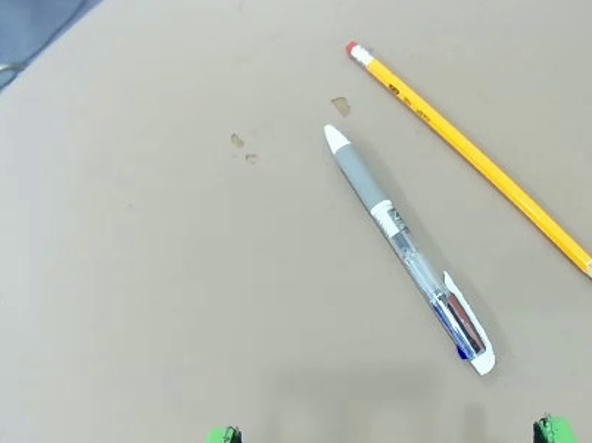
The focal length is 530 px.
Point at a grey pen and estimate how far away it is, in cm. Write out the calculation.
Position in the image: (445, 298)
Opposite edges: (335, 128), (490, 370)
Size in the image = √((490 - 335)² + (370 - 128)²) = 287 px
True size ≈ 14.0 cm
Distance = focal length × true size / size in the image = 530 × 14.0 / 287 = 25.9 cm
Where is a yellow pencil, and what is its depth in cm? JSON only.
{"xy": [516, 195], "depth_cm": 24.2}
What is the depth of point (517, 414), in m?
0.233
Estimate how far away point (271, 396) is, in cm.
25.1
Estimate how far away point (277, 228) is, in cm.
26.2
